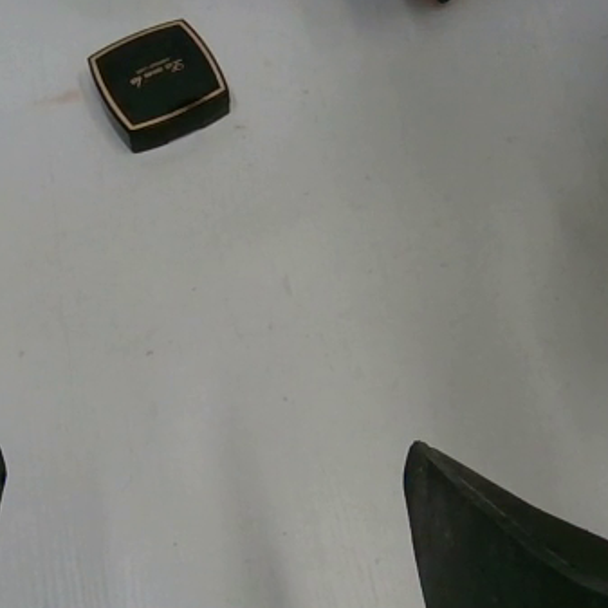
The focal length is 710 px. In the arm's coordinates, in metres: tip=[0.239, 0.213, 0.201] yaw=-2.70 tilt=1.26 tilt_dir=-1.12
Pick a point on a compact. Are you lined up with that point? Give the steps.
Compact: at (161, 82)
Spot straight below the gripper: (223, 571)
Error right in the picture ≈ -0.037 m
Error up in the picture ≈ 0.260 m
Picture right, in the arm's axes = (cos(yaw), sin(yaw)) = (cos(-2.70), sin(-2.70)) = (-0.904, -0.427)
Picture up, in the arm's axes = (-sin(yaw), cos(yaw)) = (0.427, -0.904)
Move = error right × picture right + error up × picture up = -0.037 × (-0.904, -0.427) + 0.260 × (0.427, -0.904) = (0.144, -0.219) m
Goal = tip + move = (0.239, 0.213) + (0.144, -0.219) = (0.383, -0.006) m
Distance to move = √(0.144² + (-0.219)²) = 0.262 m
Lined up (within 0.02 m)? 0.262 ≥ 0.02, so no
